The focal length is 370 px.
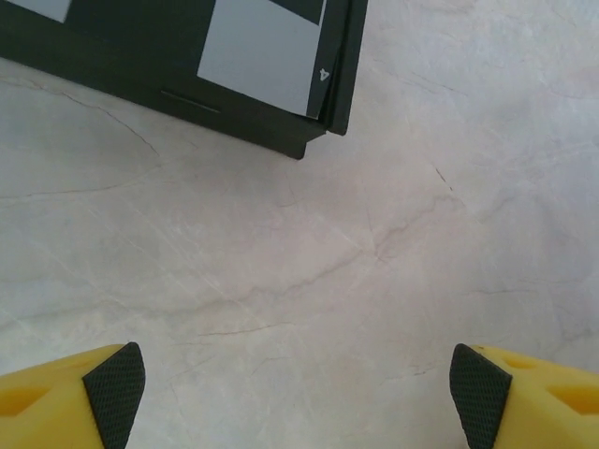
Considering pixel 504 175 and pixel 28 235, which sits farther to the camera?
pixel 504 175

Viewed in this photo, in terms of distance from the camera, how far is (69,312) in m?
0.14

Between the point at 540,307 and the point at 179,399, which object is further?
the point at 540,307

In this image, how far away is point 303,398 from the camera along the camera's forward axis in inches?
6.78

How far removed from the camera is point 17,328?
0.423 feet

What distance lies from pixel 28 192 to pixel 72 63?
49mm

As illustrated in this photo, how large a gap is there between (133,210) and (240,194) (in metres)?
0.05

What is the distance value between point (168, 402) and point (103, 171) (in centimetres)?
9.6

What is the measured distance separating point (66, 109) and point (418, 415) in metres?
0.22

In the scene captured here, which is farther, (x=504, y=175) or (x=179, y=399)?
(x=504, y=175)

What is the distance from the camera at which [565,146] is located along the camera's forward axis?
0.28 meters

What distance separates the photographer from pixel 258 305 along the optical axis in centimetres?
16.7

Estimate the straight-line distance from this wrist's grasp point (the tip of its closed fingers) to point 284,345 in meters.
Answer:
0.08

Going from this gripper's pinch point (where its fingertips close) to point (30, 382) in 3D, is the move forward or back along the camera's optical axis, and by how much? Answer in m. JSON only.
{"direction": "back", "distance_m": 0.023}

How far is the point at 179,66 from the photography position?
0.394 feet

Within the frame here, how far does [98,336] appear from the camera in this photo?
0.457 ft

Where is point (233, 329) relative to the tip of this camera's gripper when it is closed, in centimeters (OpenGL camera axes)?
(-2.7, -1.0, -6.8)

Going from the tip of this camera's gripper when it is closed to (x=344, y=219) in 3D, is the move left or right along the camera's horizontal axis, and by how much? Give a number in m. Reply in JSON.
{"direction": "right", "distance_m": 0.025}

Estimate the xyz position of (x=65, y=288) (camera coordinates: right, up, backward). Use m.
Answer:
(-0.085, -0.023, -0.136)

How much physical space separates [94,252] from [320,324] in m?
0.10

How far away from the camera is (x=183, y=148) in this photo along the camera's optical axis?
15.9 cm

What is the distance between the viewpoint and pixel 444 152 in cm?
22.5

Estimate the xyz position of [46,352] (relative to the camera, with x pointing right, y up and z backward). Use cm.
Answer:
(-9.0, -4.6, -13.2)

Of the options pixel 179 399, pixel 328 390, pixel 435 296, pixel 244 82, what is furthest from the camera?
pixel 435 296

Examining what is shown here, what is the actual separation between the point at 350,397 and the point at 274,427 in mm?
41

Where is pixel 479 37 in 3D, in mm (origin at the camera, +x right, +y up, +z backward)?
(127, 129, -249)

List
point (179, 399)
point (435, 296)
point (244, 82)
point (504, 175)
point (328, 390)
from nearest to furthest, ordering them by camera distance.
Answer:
1. point (244, 82)
2. point (179, 399)
3. point (328, 390)
4. point (435, 296)
5. point (504, 175)
